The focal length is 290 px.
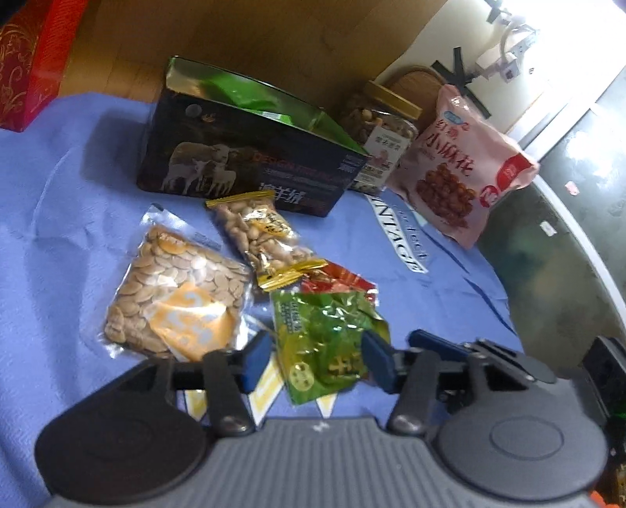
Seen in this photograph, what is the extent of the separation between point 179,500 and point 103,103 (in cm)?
35.0

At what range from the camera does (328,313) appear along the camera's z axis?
182 mm

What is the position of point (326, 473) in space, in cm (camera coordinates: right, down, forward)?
(0.1, 3.9, 4.6)

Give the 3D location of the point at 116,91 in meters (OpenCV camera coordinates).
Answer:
(-0.250, -0.218, 0.243)

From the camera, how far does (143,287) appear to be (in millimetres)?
140

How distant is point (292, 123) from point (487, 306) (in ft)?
1.372

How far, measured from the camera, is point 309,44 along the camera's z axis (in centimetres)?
30.0

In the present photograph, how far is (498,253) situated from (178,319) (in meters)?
0.699

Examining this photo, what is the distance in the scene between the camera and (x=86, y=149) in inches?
6.61

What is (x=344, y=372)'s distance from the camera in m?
0.168

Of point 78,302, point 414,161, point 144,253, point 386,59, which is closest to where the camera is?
point 78,302

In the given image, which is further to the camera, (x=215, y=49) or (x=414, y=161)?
(x=414, y=161)

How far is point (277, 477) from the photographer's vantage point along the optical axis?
4.5 centimetres

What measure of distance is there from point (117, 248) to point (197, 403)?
0.341 feet

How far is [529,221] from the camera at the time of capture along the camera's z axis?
0.552 meters

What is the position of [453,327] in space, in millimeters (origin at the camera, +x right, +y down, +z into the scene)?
(160, 70, 320)

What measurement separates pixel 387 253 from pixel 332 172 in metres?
0.124

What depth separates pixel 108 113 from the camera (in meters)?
0.208

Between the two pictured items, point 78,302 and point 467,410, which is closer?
point 467,410

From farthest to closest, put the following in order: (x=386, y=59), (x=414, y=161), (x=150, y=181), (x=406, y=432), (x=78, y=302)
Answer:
(x=414, y=161), (x=386, y=59), (x=150, y=181), (x=78, y=302), (x=406, y=432)

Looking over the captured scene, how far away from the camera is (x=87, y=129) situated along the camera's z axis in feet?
0.589

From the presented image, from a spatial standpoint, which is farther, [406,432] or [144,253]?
[144,253]

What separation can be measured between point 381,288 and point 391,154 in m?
0.212
